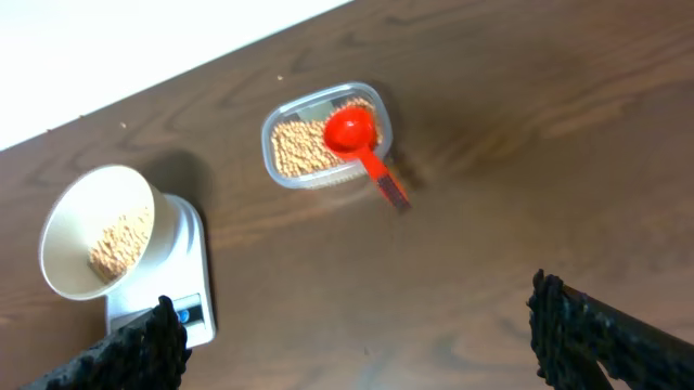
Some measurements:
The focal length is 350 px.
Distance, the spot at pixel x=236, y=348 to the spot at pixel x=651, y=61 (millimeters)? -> About 630 millimeters
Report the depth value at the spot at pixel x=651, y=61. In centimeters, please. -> About 43.2 centimeters
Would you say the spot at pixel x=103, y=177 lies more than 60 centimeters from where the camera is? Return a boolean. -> False
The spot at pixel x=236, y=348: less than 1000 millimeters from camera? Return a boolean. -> True
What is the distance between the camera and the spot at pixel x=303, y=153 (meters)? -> About 0.454 meters
